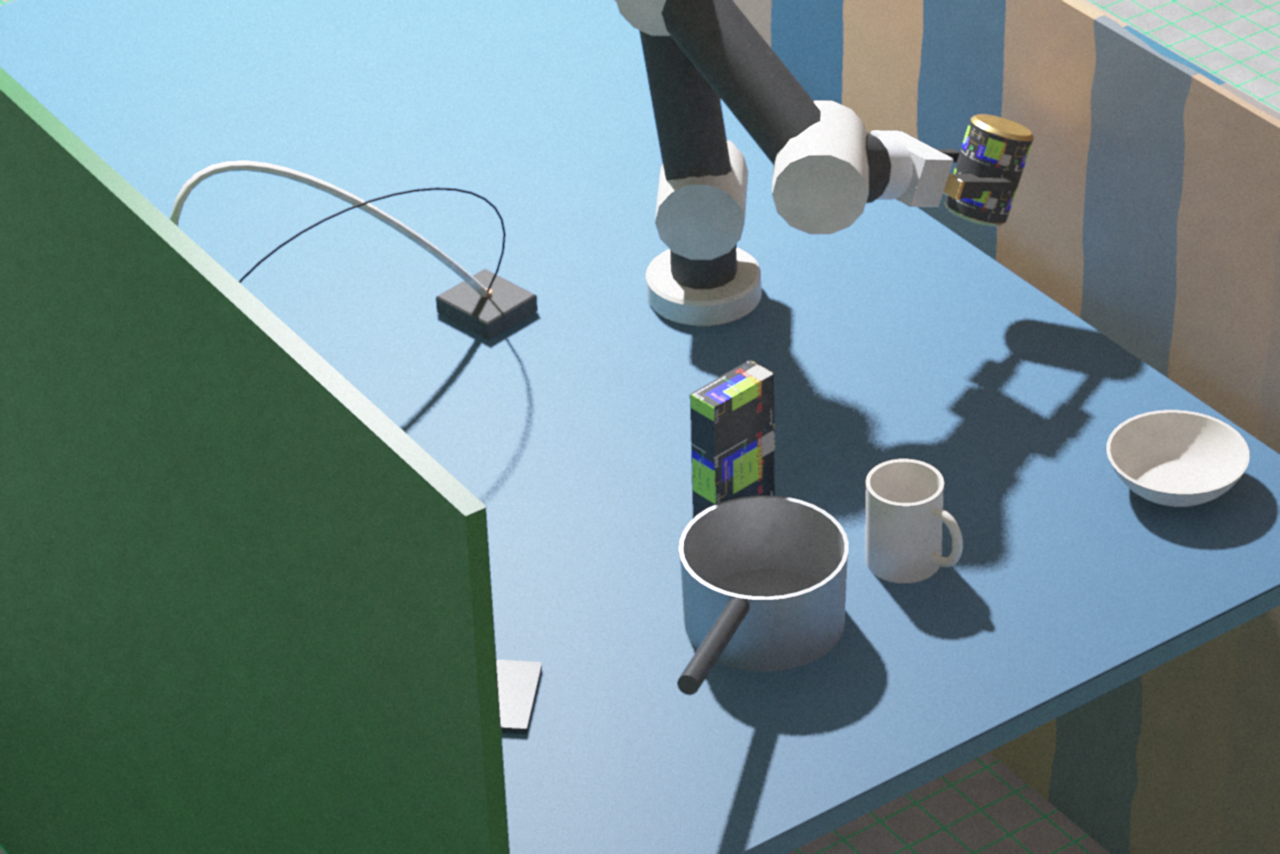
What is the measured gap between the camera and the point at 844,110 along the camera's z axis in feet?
11.865

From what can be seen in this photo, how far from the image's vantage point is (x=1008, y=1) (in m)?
3.810

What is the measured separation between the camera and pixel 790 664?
11.036 feet

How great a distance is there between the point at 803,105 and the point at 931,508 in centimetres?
47.3

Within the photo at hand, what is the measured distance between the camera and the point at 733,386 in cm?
345.1

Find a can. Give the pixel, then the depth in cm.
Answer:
(991, 159), 376.0 cm

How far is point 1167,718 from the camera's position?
405.8 cm

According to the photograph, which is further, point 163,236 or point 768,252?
point 768,252

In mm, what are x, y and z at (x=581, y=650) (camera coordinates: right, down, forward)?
(-59, 227, 3400)

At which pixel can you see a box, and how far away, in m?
[732,437], 3.465 m

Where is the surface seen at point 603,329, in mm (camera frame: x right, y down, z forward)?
(-42, -113, 3871)

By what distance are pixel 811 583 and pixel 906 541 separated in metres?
0.110

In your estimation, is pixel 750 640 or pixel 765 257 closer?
pixel 750 640

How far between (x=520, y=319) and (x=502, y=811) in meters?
1.079

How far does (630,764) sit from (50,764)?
40.62 inches

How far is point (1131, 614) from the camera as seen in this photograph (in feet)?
11.227

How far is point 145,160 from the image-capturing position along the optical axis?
4208mm

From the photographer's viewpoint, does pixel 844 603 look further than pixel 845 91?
No

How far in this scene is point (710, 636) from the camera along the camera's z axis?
3.238 metres
